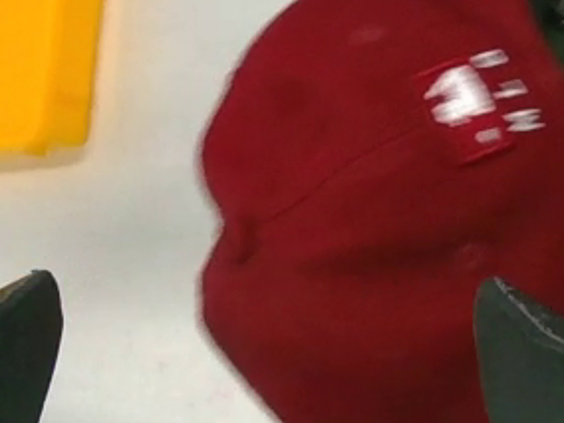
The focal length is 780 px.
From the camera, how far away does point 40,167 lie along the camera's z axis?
0.775m

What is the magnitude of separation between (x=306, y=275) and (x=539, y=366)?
117mm

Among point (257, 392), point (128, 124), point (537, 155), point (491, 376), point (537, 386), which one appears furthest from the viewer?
point (128, 124)

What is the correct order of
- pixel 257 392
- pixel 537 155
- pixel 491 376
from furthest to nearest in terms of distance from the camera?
pixel 257 392
pixel 537 155
pixel 491 376

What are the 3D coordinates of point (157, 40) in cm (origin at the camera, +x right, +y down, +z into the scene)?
(-11.0, -15.2, 69.2)

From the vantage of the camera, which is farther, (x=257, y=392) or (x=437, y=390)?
(x=257, y=392)

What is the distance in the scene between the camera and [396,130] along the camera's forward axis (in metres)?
0.213

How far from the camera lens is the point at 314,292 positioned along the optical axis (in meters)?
0.222

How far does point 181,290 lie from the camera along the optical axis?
619 millimetres

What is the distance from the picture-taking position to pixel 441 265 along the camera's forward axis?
0.210 meters

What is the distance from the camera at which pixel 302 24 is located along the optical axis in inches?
9.74

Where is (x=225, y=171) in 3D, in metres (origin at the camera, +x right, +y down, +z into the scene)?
(-0.018, -0.013, 0.256)

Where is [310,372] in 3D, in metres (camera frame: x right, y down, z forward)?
(0.009, 0.047, 0.229)

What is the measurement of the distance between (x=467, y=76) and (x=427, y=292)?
2.38 inches

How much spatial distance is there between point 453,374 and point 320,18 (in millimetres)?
115

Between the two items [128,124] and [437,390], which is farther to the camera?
[128,124]

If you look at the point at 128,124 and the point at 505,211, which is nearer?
the point at 505,211

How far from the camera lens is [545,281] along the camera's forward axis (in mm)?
207

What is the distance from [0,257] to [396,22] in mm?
657

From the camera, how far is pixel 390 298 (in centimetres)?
21.3

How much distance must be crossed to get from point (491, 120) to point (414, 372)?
72 mm

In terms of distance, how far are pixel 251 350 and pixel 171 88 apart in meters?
0.459

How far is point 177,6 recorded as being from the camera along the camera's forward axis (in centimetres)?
68.2
